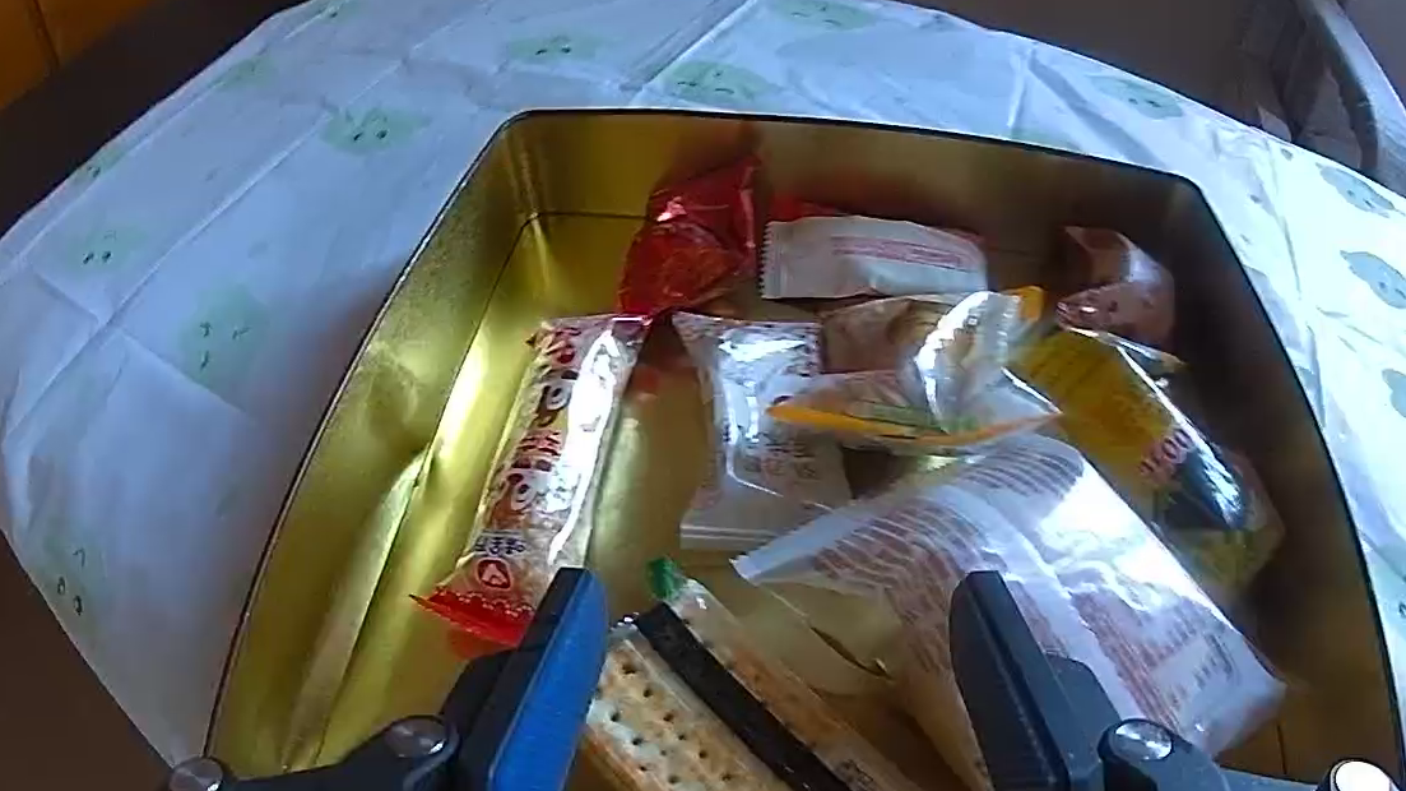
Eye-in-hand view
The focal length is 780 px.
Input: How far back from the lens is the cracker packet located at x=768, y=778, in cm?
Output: About 16.0 cm.
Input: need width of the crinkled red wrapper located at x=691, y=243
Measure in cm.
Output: About 5.2 cm.
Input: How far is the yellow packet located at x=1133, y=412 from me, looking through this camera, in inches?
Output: About 8.6 in.
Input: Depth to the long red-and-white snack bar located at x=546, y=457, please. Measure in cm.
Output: About 20.2 cm.
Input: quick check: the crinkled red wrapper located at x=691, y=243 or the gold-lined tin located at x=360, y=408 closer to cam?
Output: The gold-lined tin.
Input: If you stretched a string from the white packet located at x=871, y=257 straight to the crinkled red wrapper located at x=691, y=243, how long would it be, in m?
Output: About 0.066 m.
